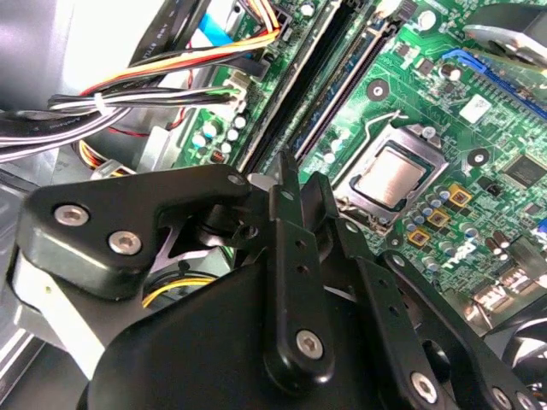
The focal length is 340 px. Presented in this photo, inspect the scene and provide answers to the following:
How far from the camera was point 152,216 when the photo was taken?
0.083 meters

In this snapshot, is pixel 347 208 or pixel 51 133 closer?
pixel 51 133

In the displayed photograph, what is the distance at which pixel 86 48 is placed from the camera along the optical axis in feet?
0.656

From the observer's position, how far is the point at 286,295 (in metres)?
0.074

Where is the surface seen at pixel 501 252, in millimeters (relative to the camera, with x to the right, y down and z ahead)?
(152, 33, 222)

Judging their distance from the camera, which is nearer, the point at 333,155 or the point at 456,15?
the point at 456,15

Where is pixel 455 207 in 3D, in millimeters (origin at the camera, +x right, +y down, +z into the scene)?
(118, 3, 217)

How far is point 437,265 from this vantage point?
235 millimetres

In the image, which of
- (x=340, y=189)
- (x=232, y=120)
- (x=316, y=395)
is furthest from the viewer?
(x=340, y=189)

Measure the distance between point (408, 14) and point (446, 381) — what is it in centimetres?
14.3

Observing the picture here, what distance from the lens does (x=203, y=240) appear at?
0.112 m

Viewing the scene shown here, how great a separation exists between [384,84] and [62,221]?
16.7 centimetres

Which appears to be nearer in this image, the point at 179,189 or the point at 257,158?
the point at 179,189

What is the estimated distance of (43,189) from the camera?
2.91 inches

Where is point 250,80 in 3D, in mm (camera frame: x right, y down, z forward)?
(-11, -64, 179)

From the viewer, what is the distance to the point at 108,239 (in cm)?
7.1

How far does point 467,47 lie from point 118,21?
18.9 cm

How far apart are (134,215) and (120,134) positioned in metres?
0.166

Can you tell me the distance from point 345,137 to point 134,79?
11.7 centimetres

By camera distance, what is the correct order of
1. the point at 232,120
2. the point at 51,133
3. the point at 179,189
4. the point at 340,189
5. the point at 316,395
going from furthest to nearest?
the point at 340,189, the point at 232,120, the point at 51,133, the point at 179,189, the point at 316,395

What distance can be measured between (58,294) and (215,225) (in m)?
0.051

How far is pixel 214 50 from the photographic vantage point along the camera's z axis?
136 mm

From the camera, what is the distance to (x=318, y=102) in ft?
0.602
